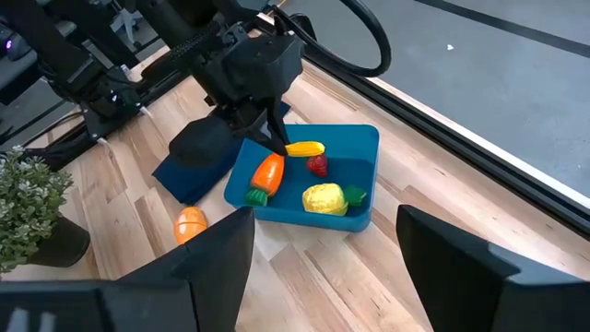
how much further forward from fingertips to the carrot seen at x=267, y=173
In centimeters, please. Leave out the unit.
29.2

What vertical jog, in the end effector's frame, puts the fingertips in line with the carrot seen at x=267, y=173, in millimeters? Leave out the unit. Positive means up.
-101

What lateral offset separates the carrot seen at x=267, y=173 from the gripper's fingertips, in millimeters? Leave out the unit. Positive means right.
-57

